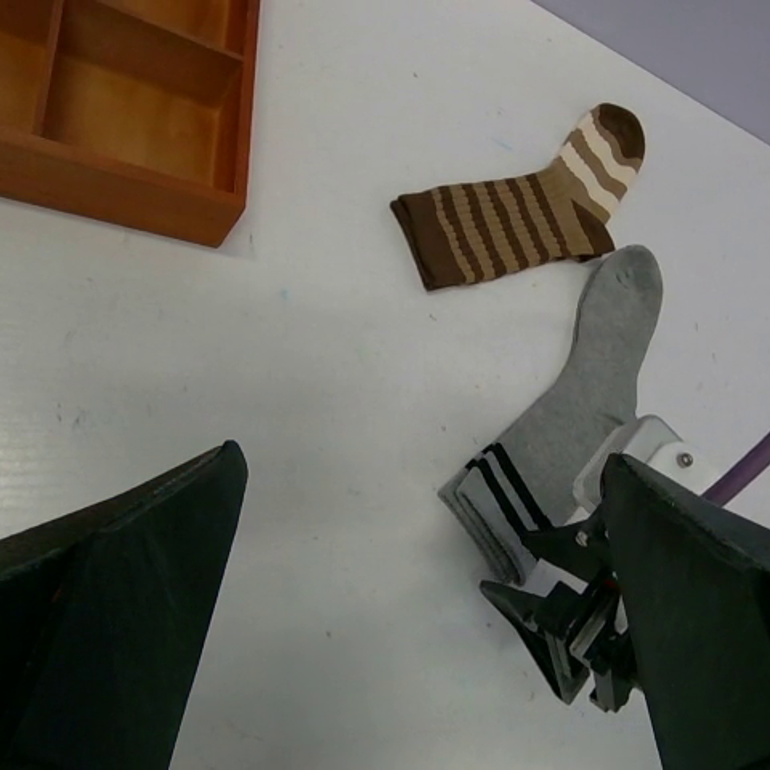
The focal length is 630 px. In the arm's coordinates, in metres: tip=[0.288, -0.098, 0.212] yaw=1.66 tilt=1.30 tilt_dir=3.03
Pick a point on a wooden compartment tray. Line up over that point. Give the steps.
Wooden compartment tray: pixel (105, 111)
Going straight down, the gripper lands at: (194, 538)
Gap right in the picture: about -0.079 m
Gap up in the picture: about 0.212 m
Picture right, in the arm's axes = (cos(yaw), sin(yaw)) = (cos(1.66), sin(1.66)) = (-0.089, 0.996)
Picture up, in the arm's axes = (-sin(yaw), cos(yaw)) = (-0.996, -0.089)
Move = gap right * picture right + gap up * picture up = -0.079 * (-0.089, 0.996) + 0.212 * (-0.996, -0.089) = (-0.204, -0.098) m
Target = tip + move = (0.288, -0.098) + (-0.204, -0.098) = (0.084, -0.196) m
Distance to move = sqrt((-0.204)^2 + (-0.098)^2) = 0.226 m
Already lined up (within 0.02 m)? 0.226 >= 0.02, so no
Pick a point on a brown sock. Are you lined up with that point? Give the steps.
Brown sock: pixel (483, 231)
Going straight down, the gripper lands at: (194, 538)
Gap right in the picture: about 0.168 m
Gap up in the picture: about 0.233 m
Picture right, in the arm's axes = (cos(yaw), sin(yaw)) = (cos(1.66), sin(1.66)) = (-0.089, 0.996)
Picture up, in the arm's axes = (-sin(yaw), cos(yaw)) = (-0.996, -0.089)
Move = gap right * picture right + gap up * picture up = 0.168 * (-0.089, 0.996) + 0.233 * (-0.996, -0.089) = (-0.247, 0.147) m
Target = tip + move = (0.288, -0.098) + (-0.247, 0.147) = (0.041, 0.049) m
Distance to move = sqrt((-0.247)^2 + 0.147^2) = 0.287 m
Lined up (within 0.02 m)? 0.287 >= 0.02, so no
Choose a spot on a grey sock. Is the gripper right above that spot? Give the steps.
Grey sock: pixel (515, 488)
Going straight down, the gripper lands at: (194, 538)
Gap right in the picture: about 0.203 m
Gap up in the picture: about 0.049 m
Picture right, in the arm's axes = (cos(yaw), sin(yaw)) = (cos(1.66), sin(1.66)) = (-0.089, 0.996)
Picture up, in the arm's axes = (-sin(yaw), cos(yaw)) = (-0.996, -0.089)
Move = gap right * picture right + gap up * picture up = 0.203 * (-0.089, 0.996) + 0.049 * (-0.996, -0.089) = (-0.067, 0.198) m
Target = tip + move = (0.288, -0.098) + (-0.067, 0.198) = (0.221, 0.100) m
Distance to move = sqrt((-0.067)^2 + 0.198^2) = 0.209 m
Lined up (within 0.02 m)? 0.209 >= 0.02, so no
